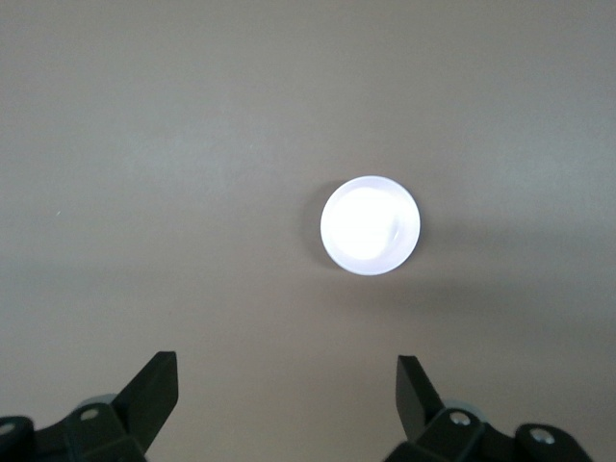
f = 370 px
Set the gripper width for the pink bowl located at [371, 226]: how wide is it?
12.3 centimeters
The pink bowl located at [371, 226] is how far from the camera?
48.7 centimeters
